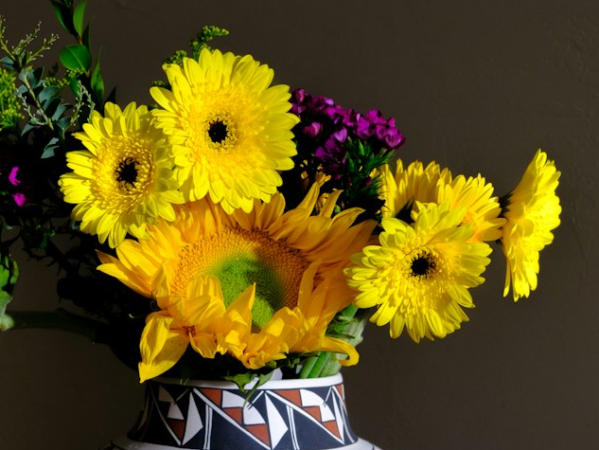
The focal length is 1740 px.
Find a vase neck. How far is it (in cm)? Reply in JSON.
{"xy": [245, 417], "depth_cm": 119.9}
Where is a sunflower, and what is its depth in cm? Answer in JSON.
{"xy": [242, 280], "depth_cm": 118.0}
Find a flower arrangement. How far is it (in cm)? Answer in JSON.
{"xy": [197, 213], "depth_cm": 117.6}
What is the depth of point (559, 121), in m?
1.372
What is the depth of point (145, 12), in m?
1.568
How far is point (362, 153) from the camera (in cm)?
117.6
